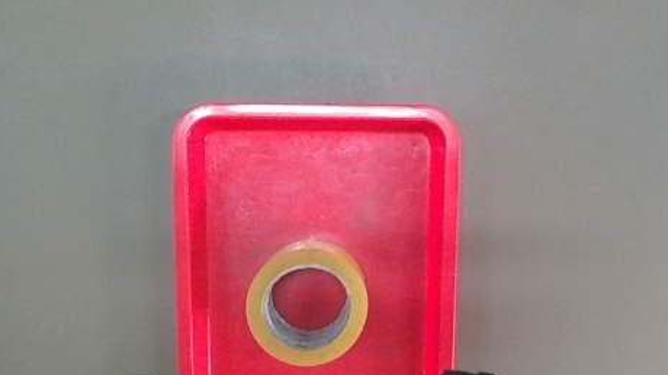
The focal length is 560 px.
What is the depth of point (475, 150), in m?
0.546
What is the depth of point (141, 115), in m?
0.541
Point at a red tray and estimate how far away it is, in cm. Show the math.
Location: (356, 183)
Endpoints: (177, 276), (455, 276)
Apparent size = 455 - 177 = 278 px
Actual size ≈ 26.2 cm
Depth = focal length · actual size / apparent size = 560 · 26.2 / 278 = 52.8 cm
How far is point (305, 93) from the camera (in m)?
0.540
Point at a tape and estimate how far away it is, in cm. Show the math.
Location: (292, 345)
Endpoints: (306, 240), (306, 365)
Apparent size = 365 - 240 = 125 px
Actual size ≈ 11.5 cm
Depth = focal length · actual size / apparent size = 560 · 11.5 / 125 = 51.5 cm
